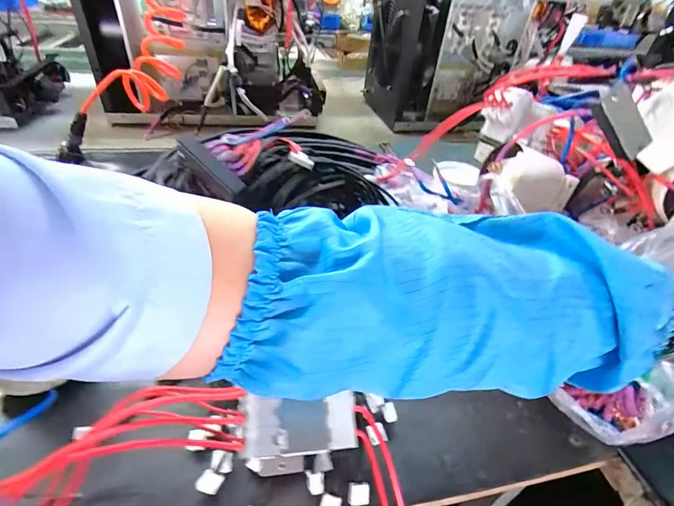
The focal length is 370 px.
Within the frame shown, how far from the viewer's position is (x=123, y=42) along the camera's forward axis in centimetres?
90.4

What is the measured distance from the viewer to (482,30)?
88.0 cm

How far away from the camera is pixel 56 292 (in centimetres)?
12.6

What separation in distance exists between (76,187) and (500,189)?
1.359 ft

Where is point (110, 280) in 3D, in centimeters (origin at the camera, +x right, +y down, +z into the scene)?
(-8.1, 1.0, 13.2)

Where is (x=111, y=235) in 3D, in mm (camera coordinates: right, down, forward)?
(-83, -7, 136)

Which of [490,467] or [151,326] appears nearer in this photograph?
[151,326]

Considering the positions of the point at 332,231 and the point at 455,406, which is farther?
the point at 455,406

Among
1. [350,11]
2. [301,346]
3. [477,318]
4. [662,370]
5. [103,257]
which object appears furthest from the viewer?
[350,11]

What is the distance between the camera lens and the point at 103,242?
0.440 ft

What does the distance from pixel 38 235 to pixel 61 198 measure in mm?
16

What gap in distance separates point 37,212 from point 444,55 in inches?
37.91

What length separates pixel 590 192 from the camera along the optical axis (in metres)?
0.473

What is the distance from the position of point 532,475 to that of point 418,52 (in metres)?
0.862

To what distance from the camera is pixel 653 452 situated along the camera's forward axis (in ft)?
1.056

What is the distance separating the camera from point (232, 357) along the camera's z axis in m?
0.166

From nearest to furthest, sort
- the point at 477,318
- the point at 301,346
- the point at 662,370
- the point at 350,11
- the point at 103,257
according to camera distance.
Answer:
the point at 103,257 → the point at 301,346 → the point at 477,318 → the point at 662,370 → the point at 350,11

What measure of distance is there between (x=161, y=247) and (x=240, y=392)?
0.538 feet

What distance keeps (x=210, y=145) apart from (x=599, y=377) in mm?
422

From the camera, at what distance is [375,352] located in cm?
17.2

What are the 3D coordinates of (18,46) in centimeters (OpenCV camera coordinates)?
(-93.2, -60.4, 107.8)

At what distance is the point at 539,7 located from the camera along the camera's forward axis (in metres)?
0.857

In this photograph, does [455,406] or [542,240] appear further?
[455,406]
